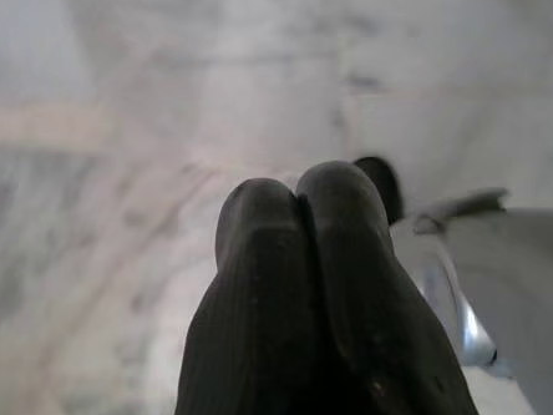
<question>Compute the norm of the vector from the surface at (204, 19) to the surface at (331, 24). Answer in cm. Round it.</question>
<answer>It comes to 16cm.</answer>
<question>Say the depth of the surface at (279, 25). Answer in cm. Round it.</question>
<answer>The depth is 63cm.</answer>
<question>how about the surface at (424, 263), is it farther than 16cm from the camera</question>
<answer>yep</answer>
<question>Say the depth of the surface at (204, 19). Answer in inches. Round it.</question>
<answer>25in from the camera.</answer>
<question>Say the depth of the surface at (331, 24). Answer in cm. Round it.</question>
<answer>I'd estimate 62cm.</answer>
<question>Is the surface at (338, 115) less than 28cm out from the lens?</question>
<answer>nope</answer>
